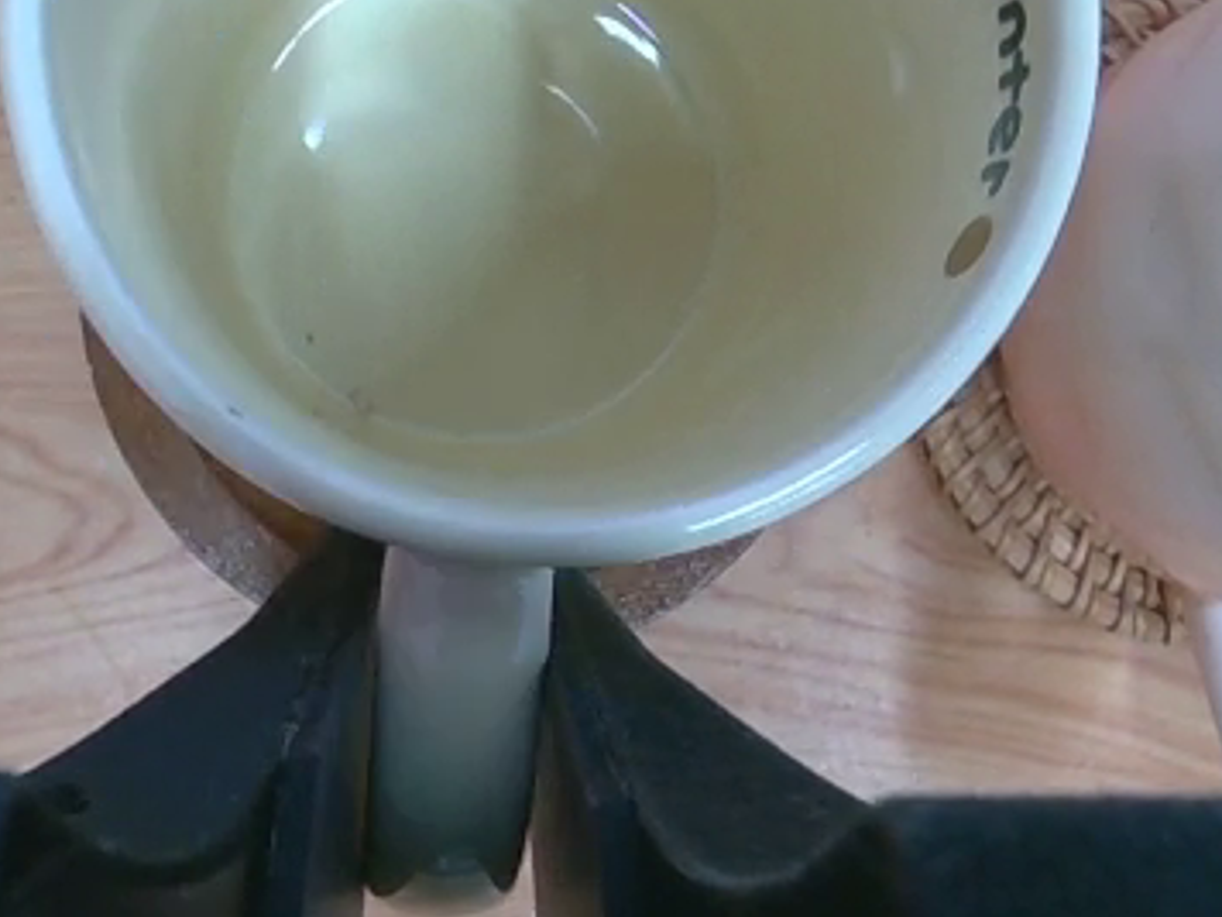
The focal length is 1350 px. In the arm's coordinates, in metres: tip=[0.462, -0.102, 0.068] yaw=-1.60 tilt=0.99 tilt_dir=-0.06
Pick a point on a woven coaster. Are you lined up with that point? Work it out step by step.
Woven coaster: pixel (1004, 499)
Where the gripper would land, going straight down: (450, 567)
Gap right in the picture ≈ 0.084 m
Gap up in the picture ≈ 0.010 m
Picture right, in the arm's axes = (cos(yaw), sin(yaw)) = (cos(-1.60), sin(-1.60)) = (-0.029, -1.000)
Picture up, in the arm's axes = (-sin(yaw), cos(yaw)) = (1.000, -0.029)
Move = gap right × picture right + gap up × picture up = 0.084 × (-0.029, -1.000) + 0.010 × (1.000, -0.029) = (0.008, -0.084) m
New position = tip + move = (0.462, -0.102) + (0.008, -0.084) = (0.470, -0.186) m
Length of the move = √(0.008² + (-0.084)²) = 0.084 m
Lined up (within 0.02 m)? 0.084 ≥ 0.02, so no
